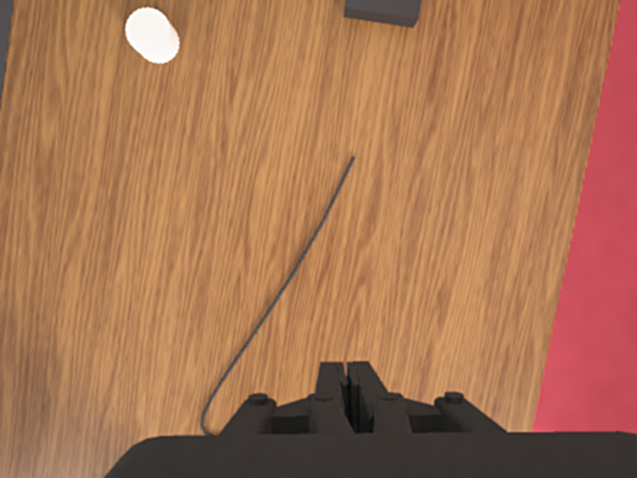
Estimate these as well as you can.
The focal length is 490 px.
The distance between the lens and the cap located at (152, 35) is 39.0 centimeters.
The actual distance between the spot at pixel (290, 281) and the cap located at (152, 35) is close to 23.3 centimeters.
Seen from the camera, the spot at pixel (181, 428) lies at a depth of 44.2 centimeters.
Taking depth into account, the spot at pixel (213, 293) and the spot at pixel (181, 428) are 12.8 centimeters apart.
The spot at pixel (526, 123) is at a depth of 43.1 centimeters.
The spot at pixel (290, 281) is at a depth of 43.5 centimeters.
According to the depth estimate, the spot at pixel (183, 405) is 44.1 centimeters from the camera.
